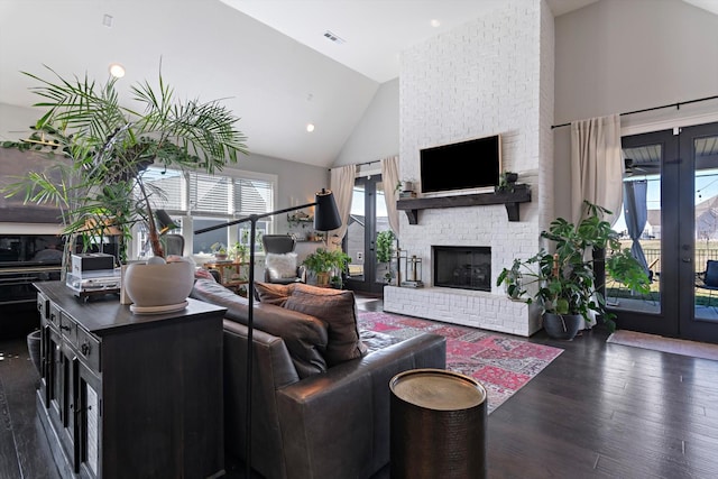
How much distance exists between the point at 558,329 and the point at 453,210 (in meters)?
1.96

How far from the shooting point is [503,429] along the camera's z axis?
2184mm

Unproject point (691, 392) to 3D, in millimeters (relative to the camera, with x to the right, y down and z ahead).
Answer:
(2485, 1140, 2662)

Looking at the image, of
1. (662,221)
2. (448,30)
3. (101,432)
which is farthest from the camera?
(448,30)

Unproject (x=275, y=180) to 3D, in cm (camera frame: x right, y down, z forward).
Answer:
(-164, -116, 697)

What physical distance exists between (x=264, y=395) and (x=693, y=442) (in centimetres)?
242

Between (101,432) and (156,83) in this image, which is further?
(156,83)

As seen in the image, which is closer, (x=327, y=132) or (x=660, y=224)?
(x=660, y=224)

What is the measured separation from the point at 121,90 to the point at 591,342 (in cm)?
650

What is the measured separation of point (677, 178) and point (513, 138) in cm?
180

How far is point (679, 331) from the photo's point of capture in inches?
158

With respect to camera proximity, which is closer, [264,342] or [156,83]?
[264,342]

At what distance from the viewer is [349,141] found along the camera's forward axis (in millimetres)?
7434

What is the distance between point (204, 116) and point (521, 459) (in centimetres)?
240

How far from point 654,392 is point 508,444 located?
1503 mm

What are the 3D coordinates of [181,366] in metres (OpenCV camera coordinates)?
(-0.75, 0.54, 1.51)

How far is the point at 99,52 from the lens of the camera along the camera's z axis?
4.13 meters

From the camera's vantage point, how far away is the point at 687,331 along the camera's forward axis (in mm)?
3963

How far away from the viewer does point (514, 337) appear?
412 cm

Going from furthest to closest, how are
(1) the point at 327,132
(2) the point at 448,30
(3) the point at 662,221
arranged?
(1) the point at 327,132 → (2) the point at 448,30 → (3) the point at 662,221

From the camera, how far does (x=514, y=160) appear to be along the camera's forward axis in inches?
177

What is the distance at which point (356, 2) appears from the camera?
4270 millimetres

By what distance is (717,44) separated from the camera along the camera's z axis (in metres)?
3.71
